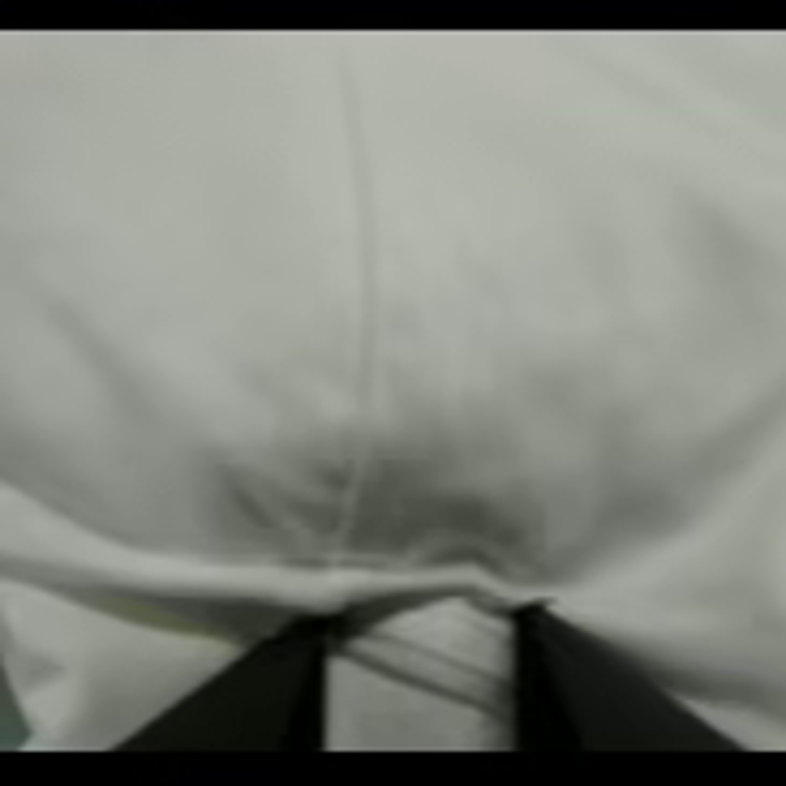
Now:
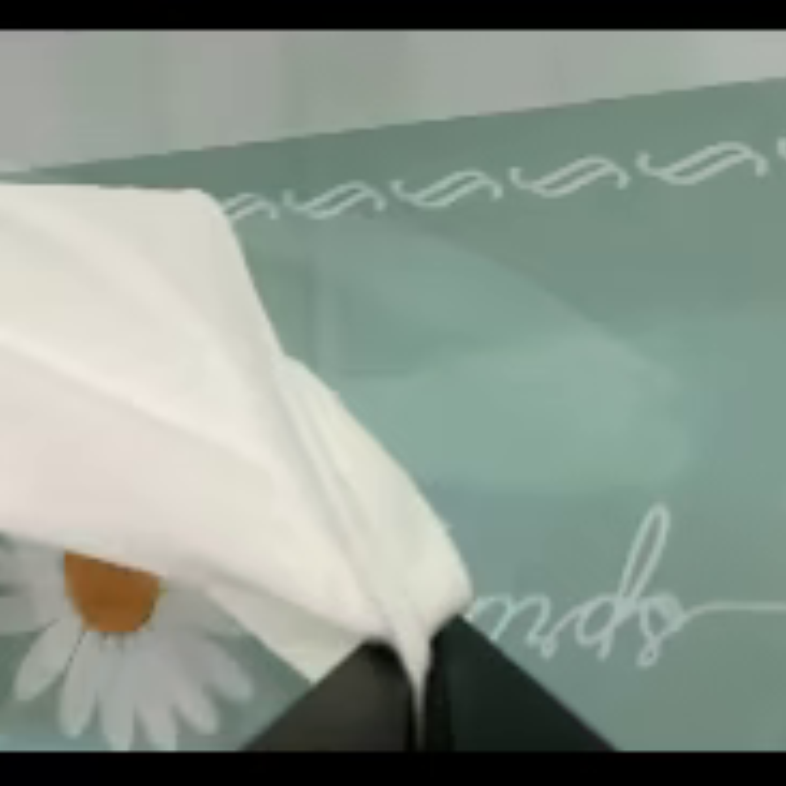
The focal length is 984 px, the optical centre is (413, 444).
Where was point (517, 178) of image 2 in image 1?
out of view
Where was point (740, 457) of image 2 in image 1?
out of view
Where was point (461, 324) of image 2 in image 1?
out of view
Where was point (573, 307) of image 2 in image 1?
out of view
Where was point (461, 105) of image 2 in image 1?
out of view
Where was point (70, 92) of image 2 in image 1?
out of view
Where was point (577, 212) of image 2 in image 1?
out of view
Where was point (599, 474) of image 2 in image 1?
out of view
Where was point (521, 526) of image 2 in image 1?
out of view
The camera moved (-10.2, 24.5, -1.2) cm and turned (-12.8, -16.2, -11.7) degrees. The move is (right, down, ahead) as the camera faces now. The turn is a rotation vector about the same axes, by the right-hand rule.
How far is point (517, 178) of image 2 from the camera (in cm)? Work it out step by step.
Match in image 1: out of view, so can't triangulate
Estimated depth ≈ 29.4 cm
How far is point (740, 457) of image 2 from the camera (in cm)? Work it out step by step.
Match in image 1: out of view, so can't triangulate
Estimated depth ≈ 28.2 cm
